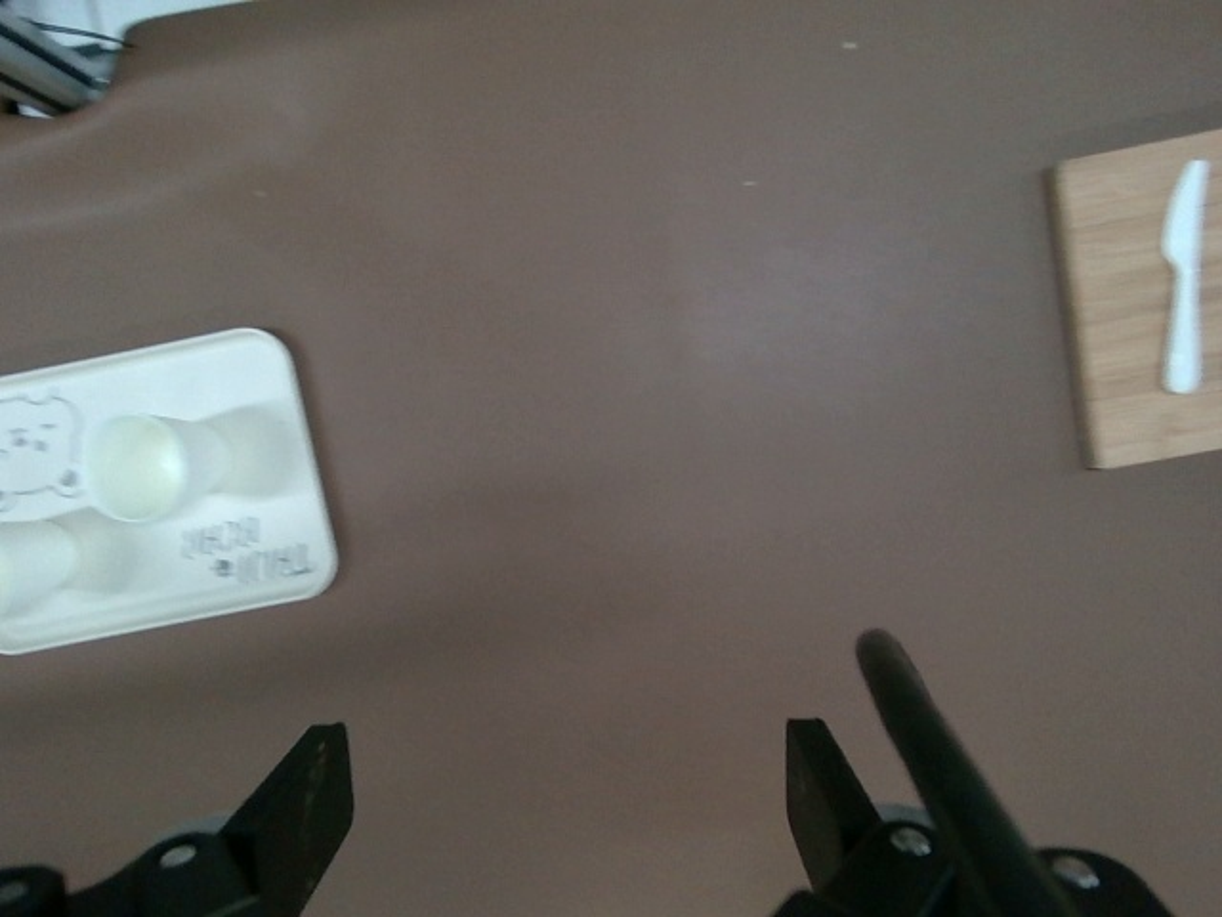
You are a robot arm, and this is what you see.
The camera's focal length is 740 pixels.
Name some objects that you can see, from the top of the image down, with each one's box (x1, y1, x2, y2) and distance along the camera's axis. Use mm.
1. wooden cutting board: [1054, 130, 1222, 468], 551 mm
2. white plastic knife: [1161, 160, 1209, 394], 551 mm
3. white plastic tray: [0, 329, 338, 653], 595 mm
4. white cup: [84, 415, 231, 522], 520 mm
5. white cup: [0, 522, 78, 615], 555 mm

